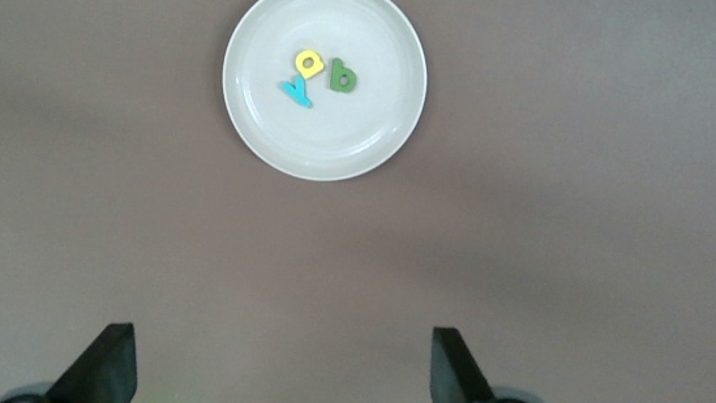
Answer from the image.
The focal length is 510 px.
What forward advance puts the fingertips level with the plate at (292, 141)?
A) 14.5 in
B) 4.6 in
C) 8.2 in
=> A)
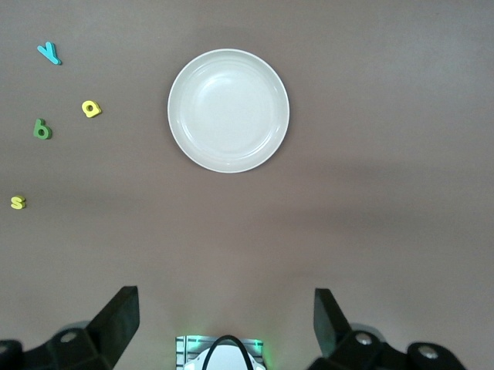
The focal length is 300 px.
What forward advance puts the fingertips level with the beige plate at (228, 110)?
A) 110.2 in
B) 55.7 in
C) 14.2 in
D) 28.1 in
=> C)
